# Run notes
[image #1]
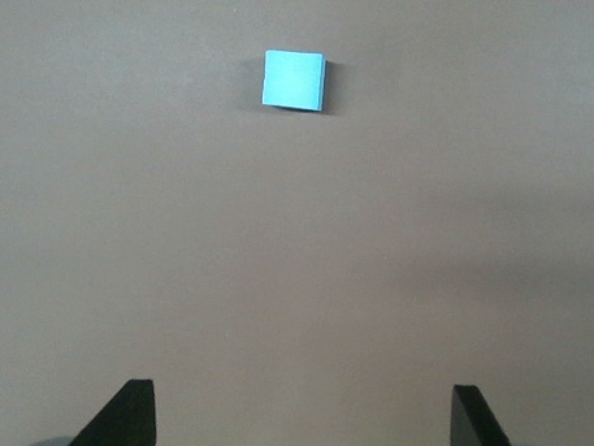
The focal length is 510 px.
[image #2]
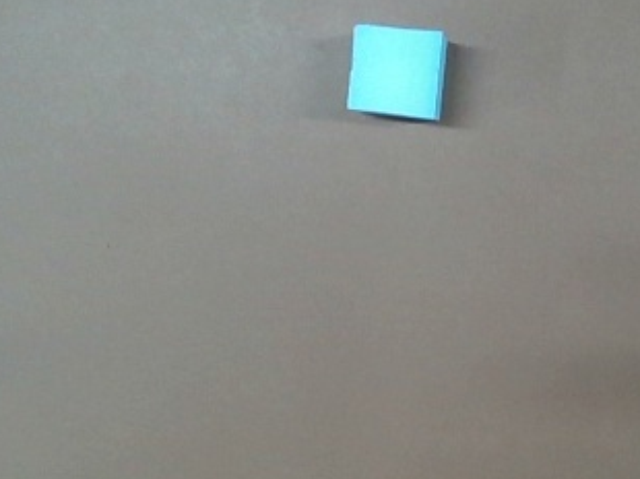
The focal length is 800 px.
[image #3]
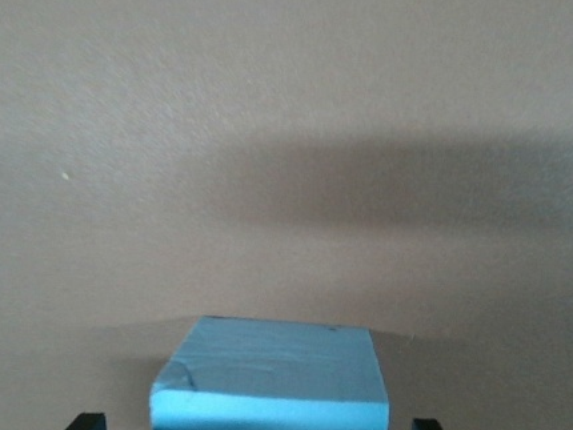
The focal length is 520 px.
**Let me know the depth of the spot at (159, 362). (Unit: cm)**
18.2 centimeters

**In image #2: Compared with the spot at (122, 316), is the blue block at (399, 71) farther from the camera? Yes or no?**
No

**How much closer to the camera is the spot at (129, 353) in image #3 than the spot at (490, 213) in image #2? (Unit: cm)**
42.8 centimeters

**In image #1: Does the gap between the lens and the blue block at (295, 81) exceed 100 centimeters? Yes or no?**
No

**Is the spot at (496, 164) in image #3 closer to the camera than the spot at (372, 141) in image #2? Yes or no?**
Yes

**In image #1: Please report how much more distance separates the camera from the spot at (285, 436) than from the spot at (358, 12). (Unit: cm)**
11.6 centimeters

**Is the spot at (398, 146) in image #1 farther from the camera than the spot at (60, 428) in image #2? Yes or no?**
No

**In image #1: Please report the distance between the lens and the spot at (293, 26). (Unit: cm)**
59.0 centimeters

